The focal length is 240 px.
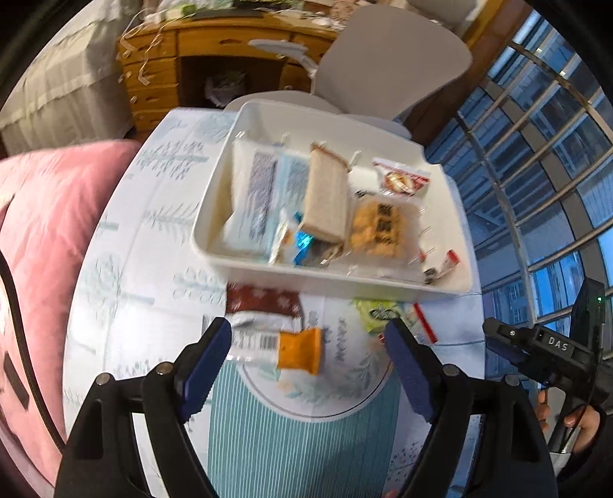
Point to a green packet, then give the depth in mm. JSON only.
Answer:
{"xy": [377, 312], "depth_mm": 272}

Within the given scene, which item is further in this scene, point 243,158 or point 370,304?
point 370,304

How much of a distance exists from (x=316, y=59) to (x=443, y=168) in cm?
64.3

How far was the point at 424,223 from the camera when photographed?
1.153ft

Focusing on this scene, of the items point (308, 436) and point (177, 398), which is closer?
point (177, 398)

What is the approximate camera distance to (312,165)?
0.26 meters

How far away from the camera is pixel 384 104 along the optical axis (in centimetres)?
55.1

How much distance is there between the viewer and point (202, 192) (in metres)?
0.30

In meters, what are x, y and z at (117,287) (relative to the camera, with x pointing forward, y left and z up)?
(0.226, 0.234, -0.035)

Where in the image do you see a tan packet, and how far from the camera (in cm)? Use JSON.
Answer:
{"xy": [326, 199], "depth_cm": 25.5}

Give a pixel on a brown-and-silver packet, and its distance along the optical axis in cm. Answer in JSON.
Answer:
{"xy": [264, 306], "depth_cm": 25.1}

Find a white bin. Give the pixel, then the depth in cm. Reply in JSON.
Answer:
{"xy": [306, 274], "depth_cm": 20.0}

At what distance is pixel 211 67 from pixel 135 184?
1.30 m

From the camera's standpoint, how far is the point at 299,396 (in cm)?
23.5

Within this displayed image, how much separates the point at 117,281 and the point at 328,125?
0.36m

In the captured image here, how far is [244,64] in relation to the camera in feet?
3.39

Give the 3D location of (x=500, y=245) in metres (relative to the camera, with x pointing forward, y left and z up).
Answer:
(1.492, -1.656, 0.121)

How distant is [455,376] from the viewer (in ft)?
0.22

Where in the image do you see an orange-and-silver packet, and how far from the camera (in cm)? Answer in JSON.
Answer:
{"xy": [295, 344], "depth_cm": 24.2}

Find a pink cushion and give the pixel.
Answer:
(46, 245)

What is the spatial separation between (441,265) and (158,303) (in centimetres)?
36.6

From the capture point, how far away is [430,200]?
1.112 feet

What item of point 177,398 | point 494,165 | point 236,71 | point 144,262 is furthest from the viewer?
point 236,71
